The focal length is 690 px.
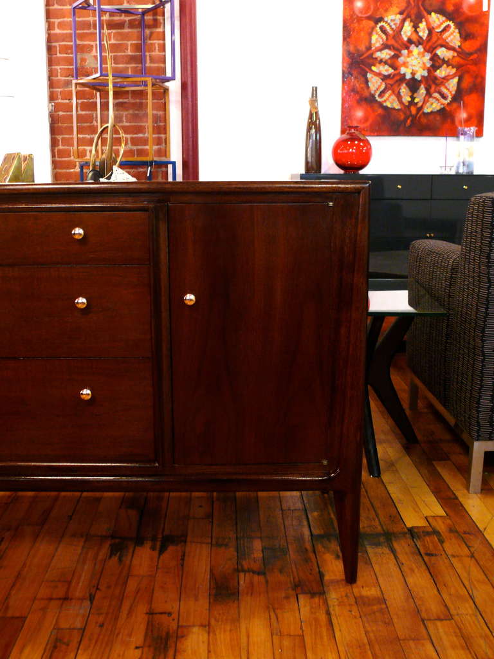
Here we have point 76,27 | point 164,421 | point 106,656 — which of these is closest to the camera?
point 106,656

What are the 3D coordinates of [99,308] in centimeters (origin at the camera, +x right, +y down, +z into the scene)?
(-36, -5, 168)

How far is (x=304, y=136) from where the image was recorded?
4.63m

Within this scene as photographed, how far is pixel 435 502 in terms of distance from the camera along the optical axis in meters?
2.21

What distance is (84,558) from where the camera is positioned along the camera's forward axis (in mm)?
1864

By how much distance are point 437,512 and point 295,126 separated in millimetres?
3187

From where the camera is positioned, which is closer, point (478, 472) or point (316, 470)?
point (316, 470)

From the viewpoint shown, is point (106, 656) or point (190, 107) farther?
point (190, 107)

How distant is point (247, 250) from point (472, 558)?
1025 millimetres

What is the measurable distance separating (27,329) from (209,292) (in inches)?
18.1

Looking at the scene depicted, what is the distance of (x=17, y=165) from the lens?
1905 mm

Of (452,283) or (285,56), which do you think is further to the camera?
(285,56)

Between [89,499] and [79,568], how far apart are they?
434mm

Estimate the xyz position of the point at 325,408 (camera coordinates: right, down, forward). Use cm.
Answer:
(20, 20, 172)

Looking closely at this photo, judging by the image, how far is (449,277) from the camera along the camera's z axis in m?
2.43

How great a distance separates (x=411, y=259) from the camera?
2.98 meters

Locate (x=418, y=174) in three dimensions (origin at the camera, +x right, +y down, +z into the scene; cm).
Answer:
(103, -93, 417)

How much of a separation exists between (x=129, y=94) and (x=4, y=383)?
336 centimetres

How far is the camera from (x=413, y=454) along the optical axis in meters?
2.61

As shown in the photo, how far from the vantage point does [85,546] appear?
6.32ft

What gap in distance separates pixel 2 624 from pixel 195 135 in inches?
142

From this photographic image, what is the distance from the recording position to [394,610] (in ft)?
5.37

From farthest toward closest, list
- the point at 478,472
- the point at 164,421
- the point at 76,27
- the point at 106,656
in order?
the point at 76,27 → the point at 478,472 → the point at 164,421 → the point at 106,656
